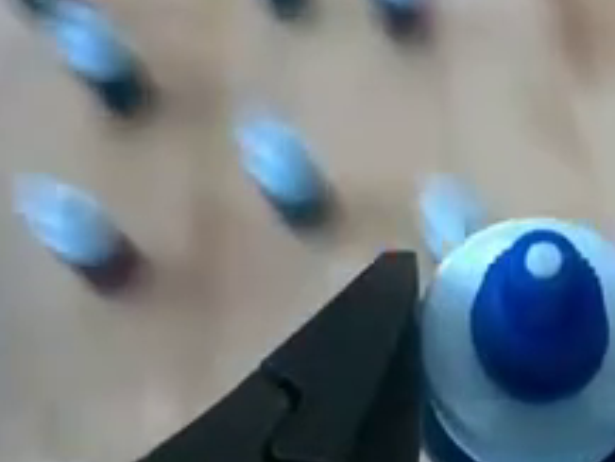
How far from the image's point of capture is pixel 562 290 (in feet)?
0.279

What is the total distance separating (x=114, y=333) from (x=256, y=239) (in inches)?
2.04

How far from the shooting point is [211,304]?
303mm

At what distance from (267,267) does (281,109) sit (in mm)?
64

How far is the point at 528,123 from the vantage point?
0.309m

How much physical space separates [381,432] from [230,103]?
27.9cm

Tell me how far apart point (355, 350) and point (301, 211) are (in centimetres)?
21.7

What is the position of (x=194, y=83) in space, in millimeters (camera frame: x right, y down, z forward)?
(-41, -56, 352)

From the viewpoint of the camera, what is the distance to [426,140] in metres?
0.315

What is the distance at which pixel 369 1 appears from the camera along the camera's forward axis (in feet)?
1.163

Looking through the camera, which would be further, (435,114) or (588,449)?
(435,114)

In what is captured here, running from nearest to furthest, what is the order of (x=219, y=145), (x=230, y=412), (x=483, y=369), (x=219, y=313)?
(x=230, y=412), (x=483, y=369), (x=219, y=313), (x=219, y=145)

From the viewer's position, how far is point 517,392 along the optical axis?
0.294ft

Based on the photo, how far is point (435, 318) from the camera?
0.095 meters

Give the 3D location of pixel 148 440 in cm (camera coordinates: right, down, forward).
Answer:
(-4.4, 6.0, 28.5)

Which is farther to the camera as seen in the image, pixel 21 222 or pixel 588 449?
pixel 21 222

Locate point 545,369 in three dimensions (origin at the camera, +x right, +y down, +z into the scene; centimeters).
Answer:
(2.3, 1.3, 8.7)

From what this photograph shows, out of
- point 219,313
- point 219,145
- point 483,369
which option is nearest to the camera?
point 483,369

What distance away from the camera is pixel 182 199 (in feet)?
1.069

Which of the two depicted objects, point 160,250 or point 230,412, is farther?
point 160,250

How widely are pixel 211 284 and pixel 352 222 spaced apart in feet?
0.161

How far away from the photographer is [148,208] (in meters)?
0.328
